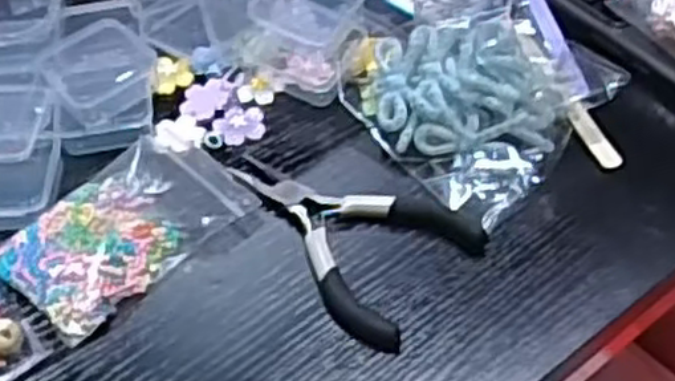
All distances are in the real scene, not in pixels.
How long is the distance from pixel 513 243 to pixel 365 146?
8.6cm

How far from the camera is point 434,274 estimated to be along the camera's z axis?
1.278ft

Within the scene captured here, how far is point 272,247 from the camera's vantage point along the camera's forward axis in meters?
0.40

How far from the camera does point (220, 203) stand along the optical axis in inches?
16.34

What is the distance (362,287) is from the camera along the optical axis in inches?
15.24

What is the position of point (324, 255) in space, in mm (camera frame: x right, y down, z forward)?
(-5, 27, 393)

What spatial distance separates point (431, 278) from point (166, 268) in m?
0.11

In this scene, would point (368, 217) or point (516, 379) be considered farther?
point (368, 217)

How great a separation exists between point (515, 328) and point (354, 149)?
0.382 feet

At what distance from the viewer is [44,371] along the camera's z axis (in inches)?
14.64

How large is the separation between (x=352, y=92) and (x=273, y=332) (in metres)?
0.13

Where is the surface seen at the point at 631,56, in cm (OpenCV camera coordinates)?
(14.2, -6.4, 46.0)

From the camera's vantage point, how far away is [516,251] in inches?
15.60

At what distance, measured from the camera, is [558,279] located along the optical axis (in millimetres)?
387

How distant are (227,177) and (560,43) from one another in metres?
0.18

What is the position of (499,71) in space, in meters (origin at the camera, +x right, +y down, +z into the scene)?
(0.072, -0.053, 0.426)

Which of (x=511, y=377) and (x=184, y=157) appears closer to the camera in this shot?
(x=511, y=377)

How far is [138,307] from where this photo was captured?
0.39m

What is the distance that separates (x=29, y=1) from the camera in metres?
0.51

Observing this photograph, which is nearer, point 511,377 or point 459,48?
point 511,377

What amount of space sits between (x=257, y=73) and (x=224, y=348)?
15.1cm
